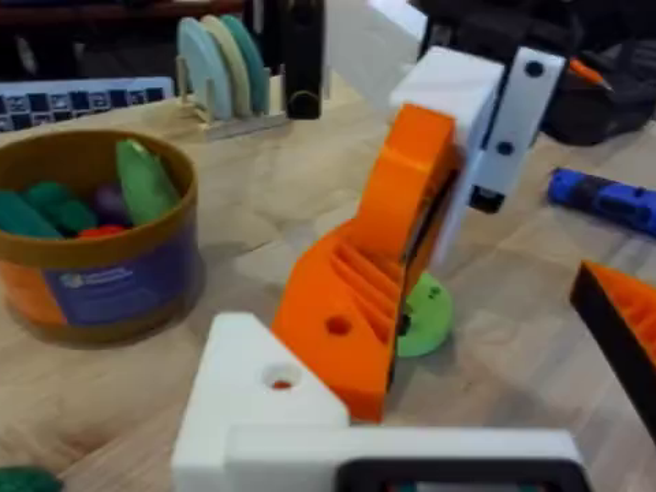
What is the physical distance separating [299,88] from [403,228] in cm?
21.8

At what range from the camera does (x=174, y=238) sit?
31.6cm

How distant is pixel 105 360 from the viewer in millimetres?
333

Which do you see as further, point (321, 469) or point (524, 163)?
point (524, 163)

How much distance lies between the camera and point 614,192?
0.53 metres

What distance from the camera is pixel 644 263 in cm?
48.7

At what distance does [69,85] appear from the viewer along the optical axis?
1.42 meters

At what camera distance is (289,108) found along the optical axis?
0.36 meters

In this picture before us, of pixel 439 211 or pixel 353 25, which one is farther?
pixel 353 25

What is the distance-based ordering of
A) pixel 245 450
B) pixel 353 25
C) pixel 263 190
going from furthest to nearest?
pixel 263 190, pixel 353 25, pixel 245 450

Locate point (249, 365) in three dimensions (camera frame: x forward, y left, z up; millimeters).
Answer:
(162, 25, -39)

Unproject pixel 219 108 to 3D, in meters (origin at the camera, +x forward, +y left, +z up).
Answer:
(0.578, 0.124, 0.157)

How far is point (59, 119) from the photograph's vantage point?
1.45m

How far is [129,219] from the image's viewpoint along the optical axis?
0.36m

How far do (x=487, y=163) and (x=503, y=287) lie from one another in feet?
0.75

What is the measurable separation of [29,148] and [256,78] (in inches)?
11.19

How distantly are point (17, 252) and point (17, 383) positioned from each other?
0.296 feet
